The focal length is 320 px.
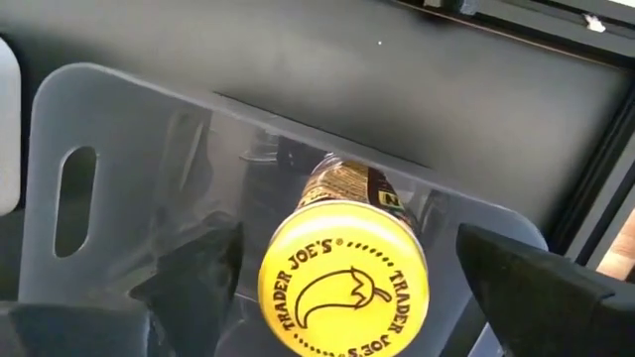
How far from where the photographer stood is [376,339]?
0.090 metres

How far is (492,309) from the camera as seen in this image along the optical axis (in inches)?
3.44

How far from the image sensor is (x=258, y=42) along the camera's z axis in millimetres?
187

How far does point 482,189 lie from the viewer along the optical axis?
195 millimetres

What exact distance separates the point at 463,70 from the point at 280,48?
105 millimetres

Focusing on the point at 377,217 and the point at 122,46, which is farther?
the point at 122,46

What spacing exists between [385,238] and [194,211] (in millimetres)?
167

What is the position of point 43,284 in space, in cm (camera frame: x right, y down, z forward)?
(-13.3, 4.9, 15.1)

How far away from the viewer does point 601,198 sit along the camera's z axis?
177 mm

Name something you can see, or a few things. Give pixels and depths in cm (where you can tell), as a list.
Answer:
- clear tray [120, 130]
- yellow lid [342, 281]: 8.6 cm

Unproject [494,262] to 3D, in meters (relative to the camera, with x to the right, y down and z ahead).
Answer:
(0.046, 0.022, 0.086)

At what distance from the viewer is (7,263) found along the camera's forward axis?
24.2cm

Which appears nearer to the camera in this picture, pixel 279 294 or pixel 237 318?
pixel 279 294

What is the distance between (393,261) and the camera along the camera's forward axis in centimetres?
8.4

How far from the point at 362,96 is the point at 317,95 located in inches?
1.04

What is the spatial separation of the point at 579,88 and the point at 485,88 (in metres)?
0.050

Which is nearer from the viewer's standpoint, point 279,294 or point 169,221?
point 279,294

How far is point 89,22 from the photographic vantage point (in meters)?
0.194
